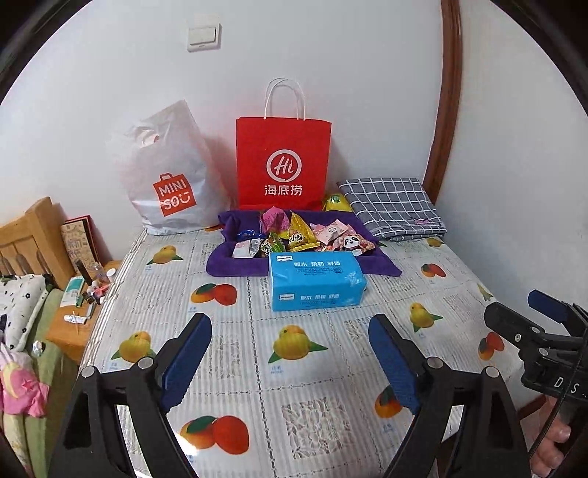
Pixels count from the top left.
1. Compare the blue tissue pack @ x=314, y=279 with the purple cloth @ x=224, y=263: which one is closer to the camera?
I'd say the blue tissue pack.
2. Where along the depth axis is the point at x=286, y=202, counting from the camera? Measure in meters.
Roughly 0.579 m from the viewpoint.
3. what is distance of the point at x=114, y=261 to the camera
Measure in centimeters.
Maybe 67.3 cm.
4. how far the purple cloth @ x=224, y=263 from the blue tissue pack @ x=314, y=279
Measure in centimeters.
Looks like 17.2 cm.
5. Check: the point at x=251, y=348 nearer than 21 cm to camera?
no
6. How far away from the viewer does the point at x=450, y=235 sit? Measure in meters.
The camera is 0.683 m from the point at x=450, y=235.
